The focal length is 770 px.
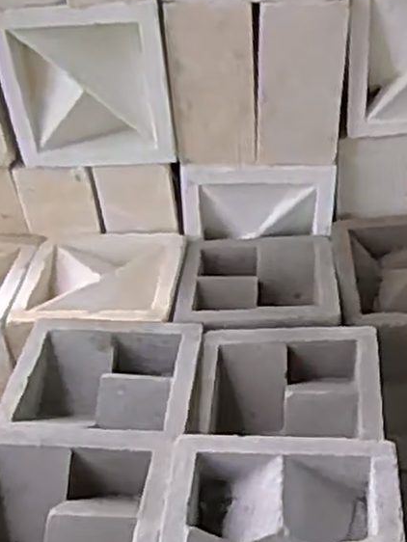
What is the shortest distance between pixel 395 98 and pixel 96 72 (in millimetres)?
358

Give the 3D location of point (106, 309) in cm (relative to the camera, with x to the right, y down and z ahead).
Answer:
(-11.5, 4.6, 91.7)

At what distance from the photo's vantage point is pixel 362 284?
0.967 m

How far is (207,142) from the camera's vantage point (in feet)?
3.211

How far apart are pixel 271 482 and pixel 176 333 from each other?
26.6cm

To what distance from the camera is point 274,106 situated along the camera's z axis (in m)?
0.951

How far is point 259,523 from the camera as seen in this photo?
0.638 metres

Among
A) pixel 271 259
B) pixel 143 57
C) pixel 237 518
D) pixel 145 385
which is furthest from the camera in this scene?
pixel 271 259

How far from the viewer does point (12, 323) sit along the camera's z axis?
912mm

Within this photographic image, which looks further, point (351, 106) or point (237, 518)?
point (351, 106)

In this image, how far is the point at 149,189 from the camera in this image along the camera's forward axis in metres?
1.019

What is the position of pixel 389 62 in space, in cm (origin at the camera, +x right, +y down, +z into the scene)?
(22.6, -25.1, 96.4)

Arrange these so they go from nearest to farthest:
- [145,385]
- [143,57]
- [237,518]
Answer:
[237,518]
[145,385]
[143,57]

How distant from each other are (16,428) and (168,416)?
0.486 feet

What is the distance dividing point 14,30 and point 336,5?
1.166 ft

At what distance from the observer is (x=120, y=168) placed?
1002 millimetres

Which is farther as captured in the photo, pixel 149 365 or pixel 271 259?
pixel 271 259

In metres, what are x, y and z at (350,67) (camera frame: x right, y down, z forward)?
(0.173, -0.235, 0.929)

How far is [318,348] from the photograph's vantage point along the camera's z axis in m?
0.848

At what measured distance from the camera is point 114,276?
983mm

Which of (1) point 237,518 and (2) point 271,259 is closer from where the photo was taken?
(1) point 237,518

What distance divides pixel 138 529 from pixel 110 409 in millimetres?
187

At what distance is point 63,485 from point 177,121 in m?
0.470
